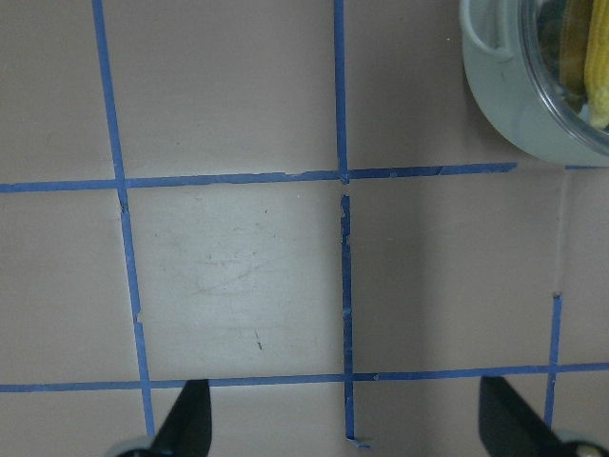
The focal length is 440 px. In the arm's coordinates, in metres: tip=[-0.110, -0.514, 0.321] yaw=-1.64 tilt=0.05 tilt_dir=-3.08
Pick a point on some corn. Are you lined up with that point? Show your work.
Corn: at (591, 75)
Where the gripper would land: (318, 235)
Error right in the image ≈ 0.238 m
Error up in the image ≈ 0.148 m
Image right, in the arm's axes = (cos(yaw), sin(yaw)) = (cos(-1.64), sin(-1.64)) = (-0.069, -0.998)
Image up, in the arm's axes = (-sin(yaw), cos(yaw)) = (0.998, -0.069)
Move = error right × image right + error up × image up = 0.238 × (-0.069, -0.998) + 0.148 × (0.998, -0.069) = (0.131, -0.248) m
Target = tip + move = (-0.110, -0.514) + (0.131, -0.248) = (0.021, -0.762) m
Length of the move = √(0.131² + (-0.248)²) = 0.280 m
Lined up (within 0.02 m)? 0.280 ≥ 0.02, so no
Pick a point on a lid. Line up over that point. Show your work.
Lid: at (561, 30)
Where the gripper would land: (318, 235)
Error right in the image ≈ 0.218 m
Error up in the image ≈ 0.190 m
Image right, in the arm's axes = (cos(yaw), sin(yaw)) = (cos(-1.64), sin(-1.64)) = (-0.069, -0.998)
Image up, in the arm's axes = (-sin(yaw), cos(yaw)) = (0.998, -0.069)
Move = error right × image right + error up × image up = 0.218 × (-0.069, -0.998) + 0.190 × (0.998, -0.069) = (0.175, -0.231) m
Target = tip + move = (-0.110, -0.514) + (0.175, -0.231) = (0.065, -0.745) m
Length of the move = √(0.175² + (-0.231)²) = 0.290 m
Lined up before the move (within 0.02 m)? 0.290 ≥ 0.02, so no
